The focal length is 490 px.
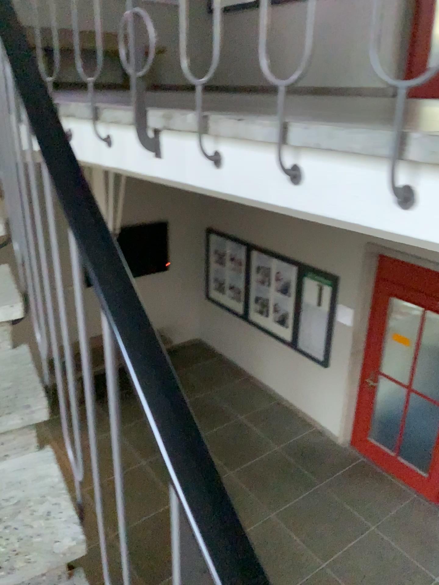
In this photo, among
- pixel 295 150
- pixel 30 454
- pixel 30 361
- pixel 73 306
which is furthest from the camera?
pixel 30 361

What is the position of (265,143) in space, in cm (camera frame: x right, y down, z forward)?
(11, -35, 119)

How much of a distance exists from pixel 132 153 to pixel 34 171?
608mm

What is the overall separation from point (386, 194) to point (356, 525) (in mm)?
4624

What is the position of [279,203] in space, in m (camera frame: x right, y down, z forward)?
(0.15, -0.21, 1.24)

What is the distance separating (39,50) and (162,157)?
74 cm

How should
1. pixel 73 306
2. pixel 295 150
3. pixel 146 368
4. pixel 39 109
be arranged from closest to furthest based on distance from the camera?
pixel 146 368 → pixel 73 306 → pixel 39 109 → pixel 295 150

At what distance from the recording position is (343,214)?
3.65ft

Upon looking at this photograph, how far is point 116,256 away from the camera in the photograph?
2.06ft

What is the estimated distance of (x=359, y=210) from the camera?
1066mm

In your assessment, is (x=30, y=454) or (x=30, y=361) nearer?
(x=30, y=454)

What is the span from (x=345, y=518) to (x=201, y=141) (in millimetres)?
4583

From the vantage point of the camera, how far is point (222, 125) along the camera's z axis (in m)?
1.27

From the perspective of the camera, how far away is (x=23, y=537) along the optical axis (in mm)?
1072

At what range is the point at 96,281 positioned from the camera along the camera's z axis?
615 mm

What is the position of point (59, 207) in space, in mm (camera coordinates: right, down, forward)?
(-274, -134, 840)

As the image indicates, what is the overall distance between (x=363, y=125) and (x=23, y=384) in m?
1.07

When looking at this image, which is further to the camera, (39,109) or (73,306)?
(39,109)

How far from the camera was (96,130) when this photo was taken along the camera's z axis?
1.81 meters

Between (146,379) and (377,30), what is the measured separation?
14.8 ft

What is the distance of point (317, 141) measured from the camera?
41.5 inches

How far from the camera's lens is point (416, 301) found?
4.65 metres

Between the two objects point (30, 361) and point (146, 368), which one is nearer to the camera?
point (146, 368)
